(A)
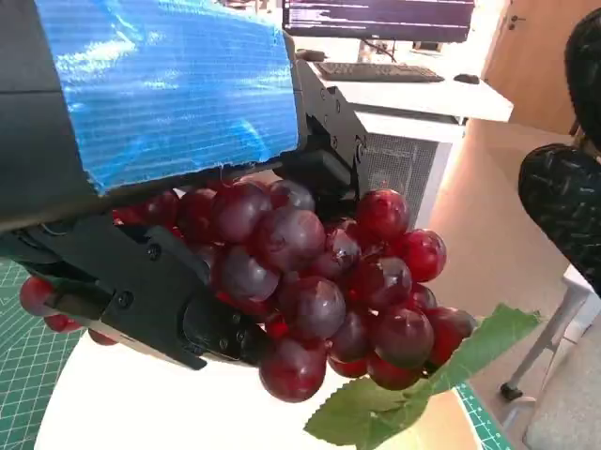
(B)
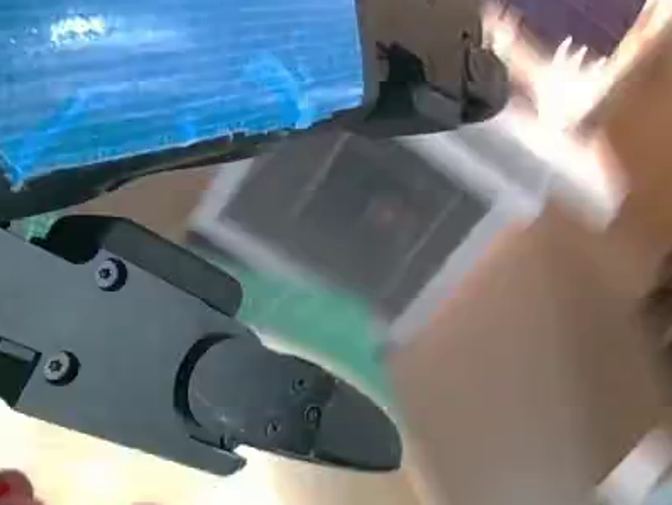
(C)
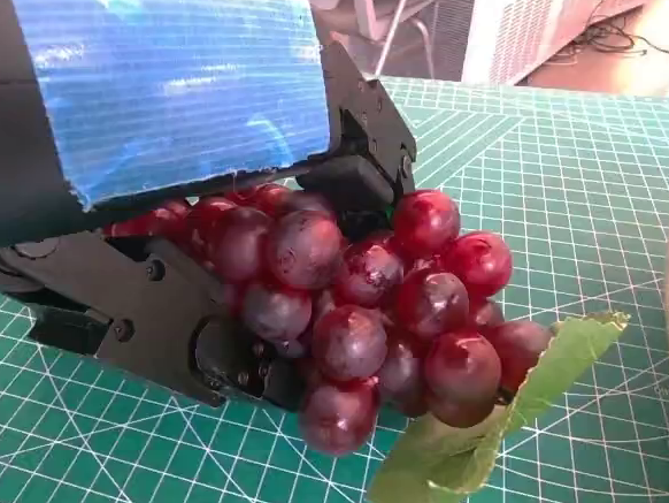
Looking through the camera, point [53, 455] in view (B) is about 29.2 cm away.
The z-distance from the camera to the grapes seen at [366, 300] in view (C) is 10.5 cm.
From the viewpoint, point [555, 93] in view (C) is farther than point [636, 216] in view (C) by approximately 9.9 cm.
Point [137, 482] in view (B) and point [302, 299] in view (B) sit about 23.5 cm from each other.
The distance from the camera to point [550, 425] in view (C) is 14.4 cm.
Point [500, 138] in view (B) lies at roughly 122.9 cm from the camera.
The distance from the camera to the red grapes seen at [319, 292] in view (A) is 9.7 cm.
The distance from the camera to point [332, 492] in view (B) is 34.0 cm.
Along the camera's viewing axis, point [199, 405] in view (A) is 25.9 cm out.
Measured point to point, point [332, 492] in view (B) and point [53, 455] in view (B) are 13.4 cm apart.
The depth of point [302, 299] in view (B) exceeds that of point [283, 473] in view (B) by 17.4 cm.
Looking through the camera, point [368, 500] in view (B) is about 33.1 cm away.
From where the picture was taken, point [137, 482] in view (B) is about 30.3 cm away.
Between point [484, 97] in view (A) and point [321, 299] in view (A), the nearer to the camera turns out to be point [321, 299] in view (A).
